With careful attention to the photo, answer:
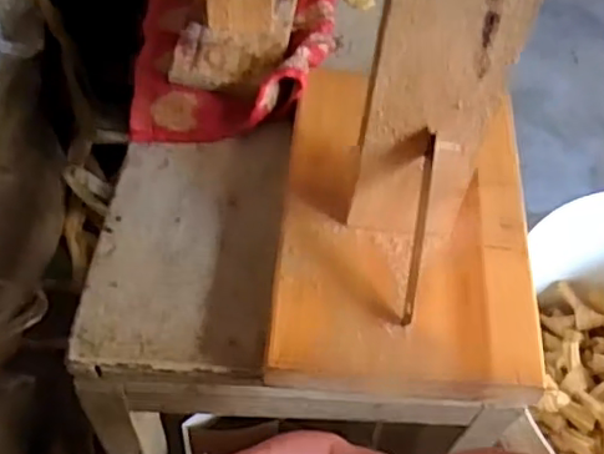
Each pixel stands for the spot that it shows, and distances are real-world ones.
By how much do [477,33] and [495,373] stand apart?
0.559 feet

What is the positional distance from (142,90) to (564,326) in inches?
18.30

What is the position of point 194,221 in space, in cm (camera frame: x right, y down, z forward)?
(-6.3, -0.3, 43.1)

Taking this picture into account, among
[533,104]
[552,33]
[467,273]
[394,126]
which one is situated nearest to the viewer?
[394,126]

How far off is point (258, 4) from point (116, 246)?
0.619ft

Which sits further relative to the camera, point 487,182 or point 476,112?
point 487,182

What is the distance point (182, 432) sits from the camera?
23.00 inches

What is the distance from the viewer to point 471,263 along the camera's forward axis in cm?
39.2

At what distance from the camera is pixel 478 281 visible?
1.270 feet

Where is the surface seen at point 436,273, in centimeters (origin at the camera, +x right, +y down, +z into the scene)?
(7.2, 2.5, 38.5)

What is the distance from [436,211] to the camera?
37.7 cm

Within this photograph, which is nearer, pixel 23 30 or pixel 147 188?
pixel 147 188

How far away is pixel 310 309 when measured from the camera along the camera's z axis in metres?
0.370

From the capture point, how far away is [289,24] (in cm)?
51.6

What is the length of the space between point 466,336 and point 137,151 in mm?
234

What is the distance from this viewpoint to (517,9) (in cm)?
27.3

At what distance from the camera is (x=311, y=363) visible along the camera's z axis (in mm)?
355

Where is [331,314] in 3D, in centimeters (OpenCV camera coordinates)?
(1.5, 4.5, 36.9)

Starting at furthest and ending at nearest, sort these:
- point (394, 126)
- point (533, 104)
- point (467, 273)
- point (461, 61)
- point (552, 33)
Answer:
point (552, 33)
point (533, 104)
point (467, 273)
point (394, 126)
point (461, 61)

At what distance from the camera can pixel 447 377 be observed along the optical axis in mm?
357

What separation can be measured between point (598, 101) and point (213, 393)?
3.239 ft

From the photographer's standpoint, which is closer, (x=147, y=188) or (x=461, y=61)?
(x=461, y=61)

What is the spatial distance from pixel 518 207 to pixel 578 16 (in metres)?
1.052
